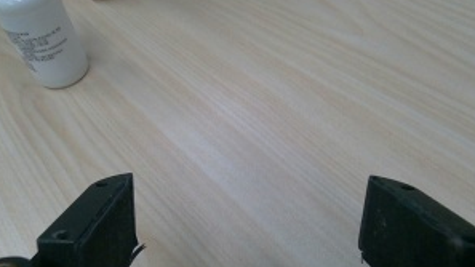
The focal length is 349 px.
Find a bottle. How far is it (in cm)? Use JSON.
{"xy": [39, 29], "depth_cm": 16.4}
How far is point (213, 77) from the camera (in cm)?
19.4
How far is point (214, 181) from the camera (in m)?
0.159
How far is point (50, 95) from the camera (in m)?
0.193
